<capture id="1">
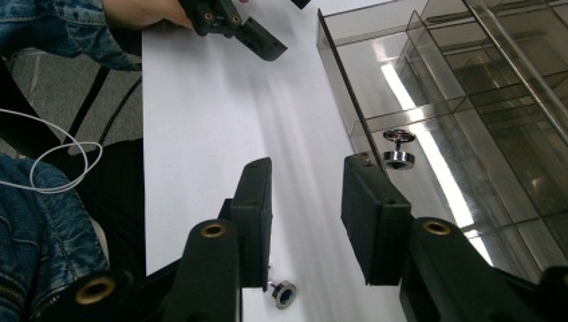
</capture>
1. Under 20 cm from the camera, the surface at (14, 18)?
no
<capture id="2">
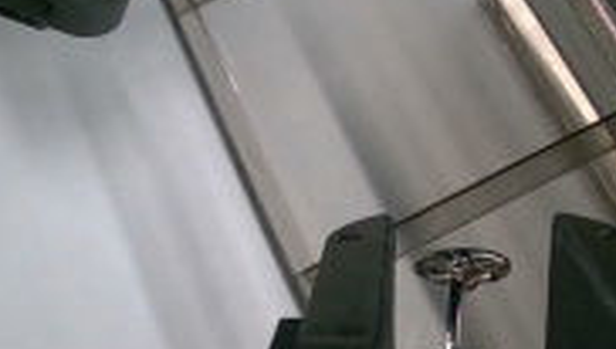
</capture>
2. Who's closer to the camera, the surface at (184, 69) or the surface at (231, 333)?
the surface at (231, 333)
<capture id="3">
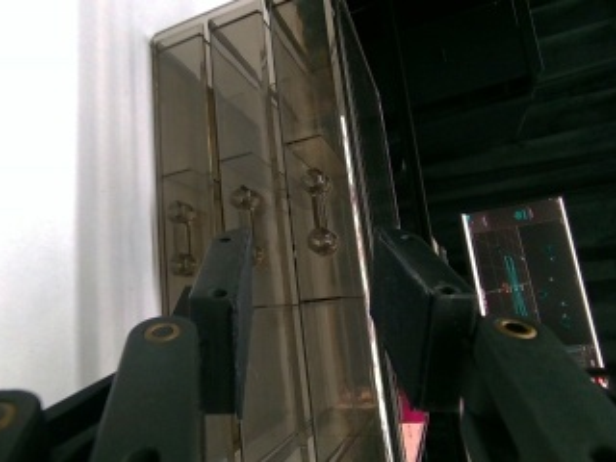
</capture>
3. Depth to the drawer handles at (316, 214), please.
about 18.0 cm
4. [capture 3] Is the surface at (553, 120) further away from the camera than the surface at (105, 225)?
yes
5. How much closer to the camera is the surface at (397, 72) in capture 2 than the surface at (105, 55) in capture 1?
6.6 cm
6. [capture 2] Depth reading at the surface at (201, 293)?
about 21.5 cm
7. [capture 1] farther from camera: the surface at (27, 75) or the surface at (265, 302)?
the surface at (27, 75)
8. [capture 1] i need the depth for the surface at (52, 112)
about 106.1 cm
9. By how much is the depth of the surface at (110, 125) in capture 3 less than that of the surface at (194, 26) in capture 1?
3.6 cm
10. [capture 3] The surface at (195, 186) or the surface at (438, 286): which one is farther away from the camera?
the surface at (195, 186)
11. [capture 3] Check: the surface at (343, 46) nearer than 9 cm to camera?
no
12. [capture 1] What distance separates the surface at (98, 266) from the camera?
about 26.5 cm
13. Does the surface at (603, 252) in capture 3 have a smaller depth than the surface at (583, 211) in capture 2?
no
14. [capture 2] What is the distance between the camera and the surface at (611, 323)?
about 7.3 cm
